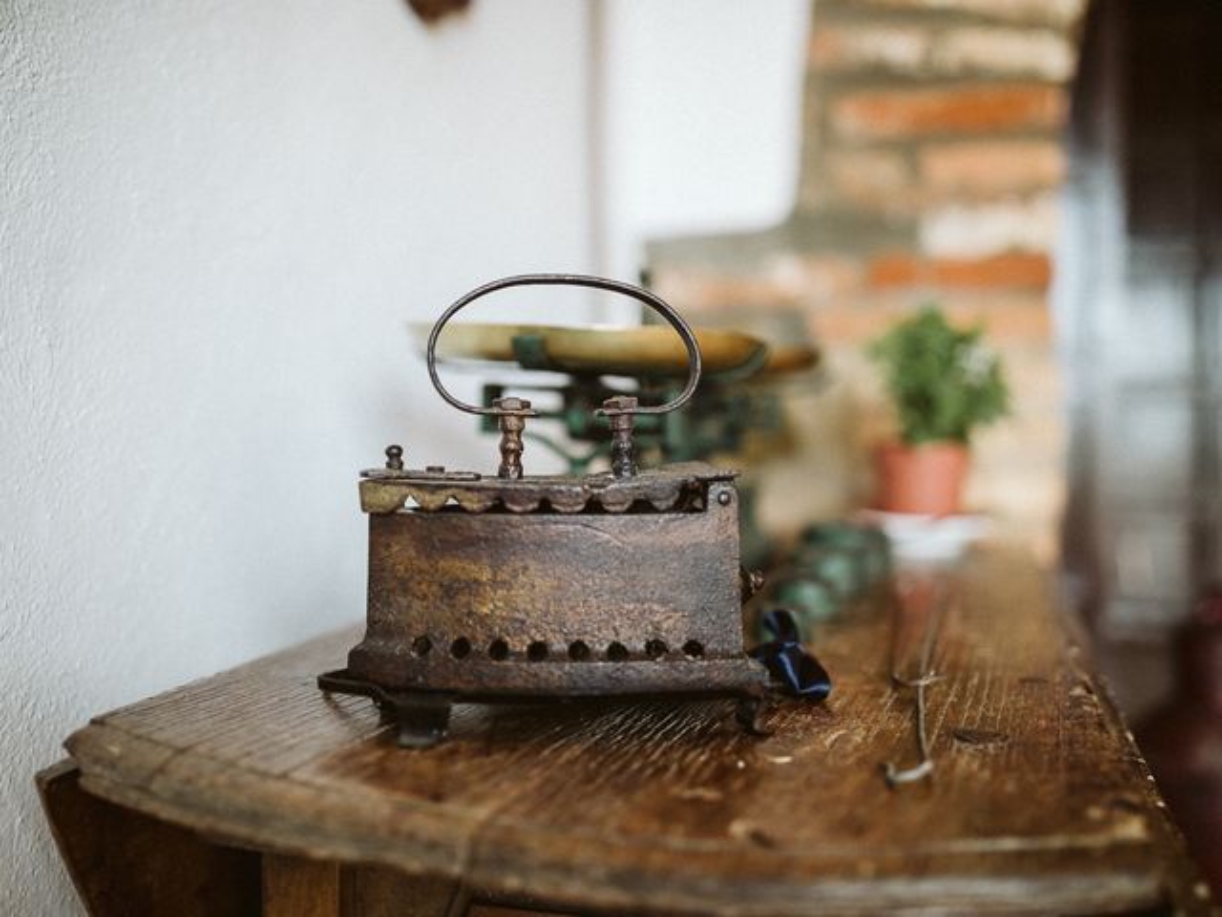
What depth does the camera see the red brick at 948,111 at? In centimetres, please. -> Roughly 146.5 cm
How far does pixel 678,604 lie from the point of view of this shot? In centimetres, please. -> Roughly 74.0 cm
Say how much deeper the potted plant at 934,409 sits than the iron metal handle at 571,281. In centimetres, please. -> Roughly 57.8 cm
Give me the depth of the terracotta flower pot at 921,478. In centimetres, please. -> Roughly 134.8 cm
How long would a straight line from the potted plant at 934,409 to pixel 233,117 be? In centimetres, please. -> Roughly 69.7 cm
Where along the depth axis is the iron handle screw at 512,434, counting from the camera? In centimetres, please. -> Roughly 75.9 cm
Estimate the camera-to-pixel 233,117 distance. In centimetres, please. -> Roughly 90.1 cm
